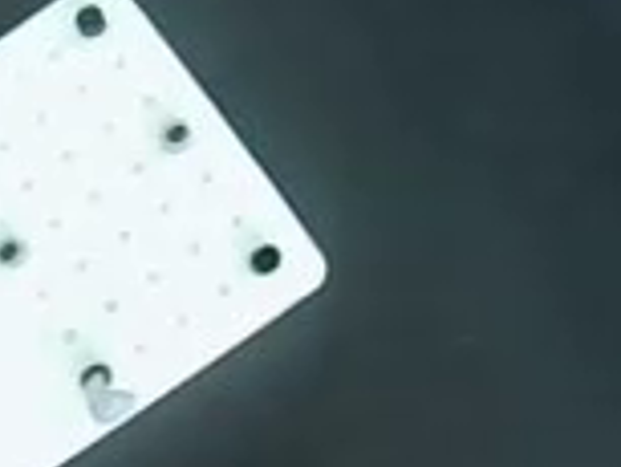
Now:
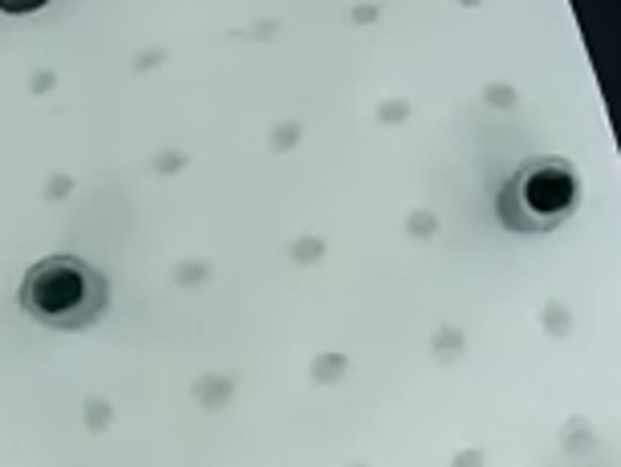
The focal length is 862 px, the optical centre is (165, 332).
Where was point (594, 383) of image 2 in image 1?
[232, 196]
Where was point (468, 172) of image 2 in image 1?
[146, 138]
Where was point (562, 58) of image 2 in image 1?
[169, 72]
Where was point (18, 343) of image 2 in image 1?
out of view
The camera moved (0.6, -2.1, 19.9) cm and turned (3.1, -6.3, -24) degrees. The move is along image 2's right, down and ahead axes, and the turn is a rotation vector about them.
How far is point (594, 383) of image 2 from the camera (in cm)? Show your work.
Same point in image 1: (232, 196)
Lens distortion: too large to triangulate
Estimated depth ≈ 12.9 cm
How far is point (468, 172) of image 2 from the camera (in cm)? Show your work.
Same point in image 1: (146, 138)
Lens distortion: too large to triangulate
Estimated depth ≈ 13.6 cm
